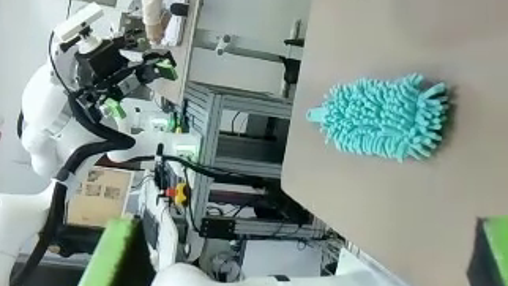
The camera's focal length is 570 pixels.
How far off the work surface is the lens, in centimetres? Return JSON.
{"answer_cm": 44.1}
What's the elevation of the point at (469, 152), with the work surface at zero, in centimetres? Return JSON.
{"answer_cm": 0.0}
